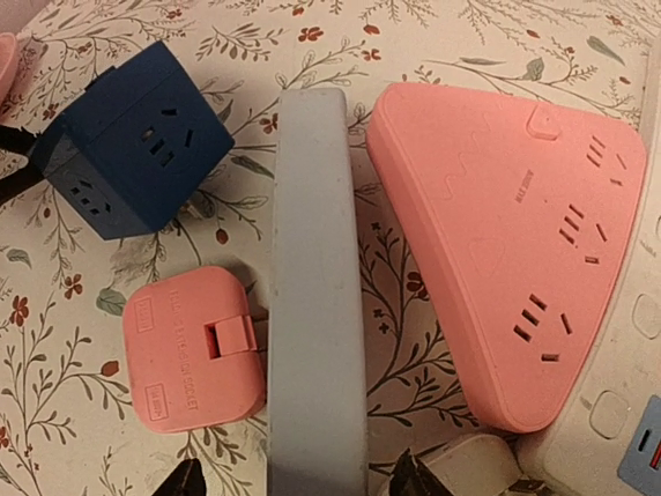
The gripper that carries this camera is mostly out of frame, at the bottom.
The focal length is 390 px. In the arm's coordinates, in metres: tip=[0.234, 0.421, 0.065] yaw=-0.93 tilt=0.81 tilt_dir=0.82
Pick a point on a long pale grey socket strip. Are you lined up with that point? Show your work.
Long pale grey socket strip: at (318, 445)
Where the gripper would land if lowered straight down: (298, 477)
Error right in the picture ≈ 0.005 m
Error up in the picture ≈ 0.009 m
Picture right, in the arm's axes = (cos(yaw), sin(yaw)) = (cos(-0.93), sin(-0.93)) = (0.598, -0.802)
Picture up, in the arm's axes = (-sin(yaw), cos(yaw)) = (0.802, 0.598)
Move = error right * picture right + error up * picture up = 0.005 * (0.598, -0.802) + 0.009 * (0.802, 0.598) = (0.010, 0.001) m
Target = tip + move = (0.234, 0.421) + (0.010, 0.001) = (0.244, 0.422) m
Distance to move = sqrt(0.010^2 + 0.001^2) = 0.010 m
Lined up (within 0.02 m)? 0.010 < 0.02, so yes
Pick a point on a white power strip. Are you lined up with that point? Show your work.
White power strip: at (598, 456)
Where the gripper would land if lowered straight down: (298, 477)
Error right in the picture ≈ 0.099 m
Error up in the picture ≈ -0.009 m, after correcting for the viewing angle (in raw pixels, the point is above the landing spot)
Picture right, in the arm's axes = (cos(yaw), sin(yaw)) = (cos(-0.93), sin(-0.93)) = (0.598, -0.802)
Picture up, in the arm's axes = (-sin(yaw), cos(yaw)) = (0.802, 0.598)
Move = error right * picture right + error up * picture up = 0.099 * (0.598, -0.802) + (-0.009) * (0.802, 0.598) = (0.052, -0.085) m
Target = tip + move = (0.234, 0.421) + (0.052, -0.085) = (0.286, 0.336) m
Distance to move = sqrt(0.052^2 + (-0.085)^2) = 0.100 m
Lined up (within 0.02 m)? 0.100 >= 0.02, so no
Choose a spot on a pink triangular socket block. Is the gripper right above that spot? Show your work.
Pink triangular socket block: at (520, 245)
Where the gripper would land if lowered straight down: (298, 477)
Error right in the picture ≈ 0.075 m
Error up in the picture ≈ 0.066 m
Picture right, in the arm's axes = (cos(yaw), sin(yaw)) = (cos(-0.93), sin(-0.93)) = (0.598, -0.802)
Picture up, in the arm's axes = (-sin(yaw), cos(yaw)) = (0.802, 0.598)
Move = error right * picture right + error up * picture up = 0.075 * (0.598, -0.802) + 0.066 * (0.802, 0.598) = (0.098, -0.021) m
Target = tip + move = (0.234, 0.421) + (0.098, -0.021) = (0.332, 0.400) m
Distance to move = sqrt(0.098^2 + (-0.021)^2) = 0.100 m
Lined up (within 0.02 m)? 0.100 >= 0.02, so no
